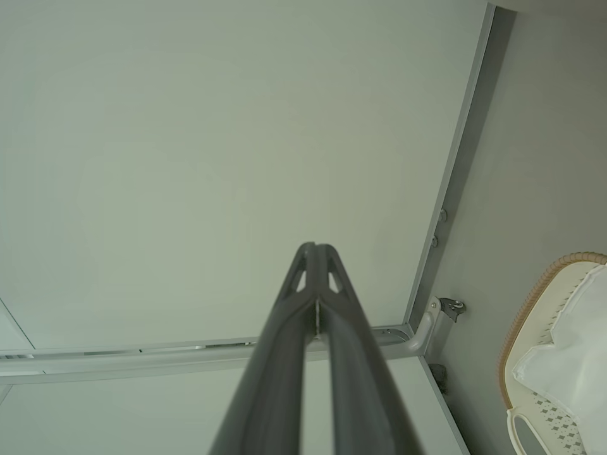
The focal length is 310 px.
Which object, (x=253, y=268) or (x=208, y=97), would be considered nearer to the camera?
(x=208, y=97)

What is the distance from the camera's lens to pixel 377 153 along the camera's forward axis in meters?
0.70

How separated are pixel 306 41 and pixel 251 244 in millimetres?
472

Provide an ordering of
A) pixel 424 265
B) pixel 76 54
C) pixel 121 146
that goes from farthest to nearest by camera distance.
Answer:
pixel 424 265 > pixel 121 146 > pixel 76 54

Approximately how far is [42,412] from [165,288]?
15.92 inches

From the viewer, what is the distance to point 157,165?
65.9 cm

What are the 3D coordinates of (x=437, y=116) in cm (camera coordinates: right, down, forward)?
(29.3, -24.2, 66.9)

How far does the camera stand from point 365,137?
0.68m

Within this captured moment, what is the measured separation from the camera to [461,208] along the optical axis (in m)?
0.81

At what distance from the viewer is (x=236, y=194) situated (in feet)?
2.37

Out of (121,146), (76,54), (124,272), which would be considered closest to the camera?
(76,54)

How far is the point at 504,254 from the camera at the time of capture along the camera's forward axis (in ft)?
2.16

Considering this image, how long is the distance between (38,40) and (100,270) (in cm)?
50.3

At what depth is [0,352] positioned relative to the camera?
2.821 ft

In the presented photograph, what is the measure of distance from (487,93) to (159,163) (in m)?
0.73

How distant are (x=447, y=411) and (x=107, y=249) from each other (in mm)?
927

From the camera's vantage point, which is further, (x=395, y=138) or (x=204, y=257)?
(x=204, y=257)

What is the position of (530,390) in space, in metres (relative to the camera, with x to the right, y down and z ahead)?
(0.346, 0.249, 0.460)

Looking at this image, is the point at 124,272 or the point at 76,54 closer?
the point at 76,54

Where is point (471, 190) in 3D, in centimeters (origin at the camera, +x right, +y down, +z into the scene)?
(41.8, -9.2, 76.5)

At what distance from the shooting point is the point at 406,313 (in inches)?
39.33

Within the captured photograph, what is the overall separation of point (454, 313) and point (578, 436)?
0.38m

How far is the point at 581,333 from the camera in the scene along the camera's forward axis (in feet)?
1.36
